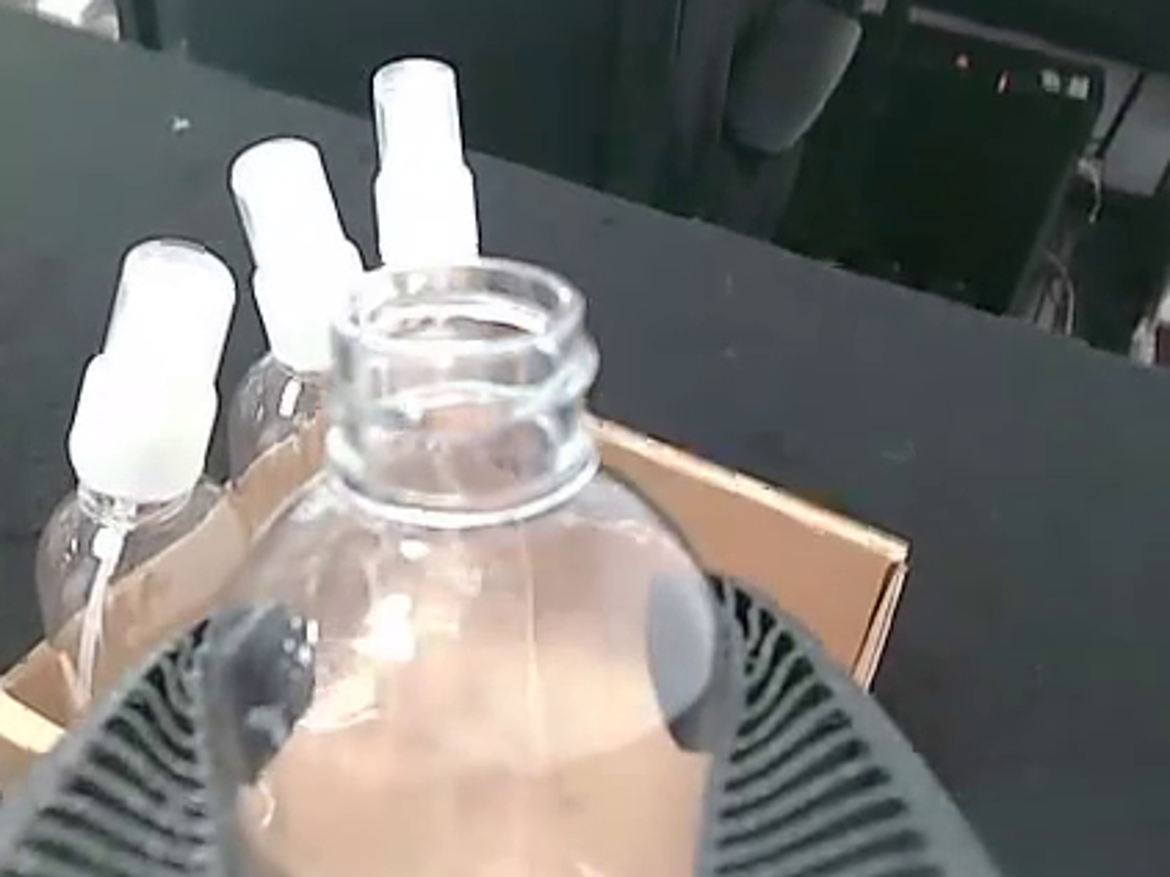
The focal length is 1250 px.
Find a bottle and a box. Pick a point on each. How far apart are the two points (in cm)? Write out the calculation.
Bottle: at (488, 778), depth ≈ 10.1 cm
Box: at (831, 571), depth ≈ 30.9 cm
Difference in the image plane ≈ 7.7 cm
Depth difference = 30.9 - 10.1 = 20.8 cm
Total distance = sqrt(difference in the image plane^2 + depth difference^2) = sqrt(7.7^2 + 20.8^2) = 22.2 cm
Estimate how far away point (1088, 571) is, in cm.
35.9
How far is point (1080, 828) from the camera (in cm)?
29.9
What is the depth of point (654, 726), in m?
0.105
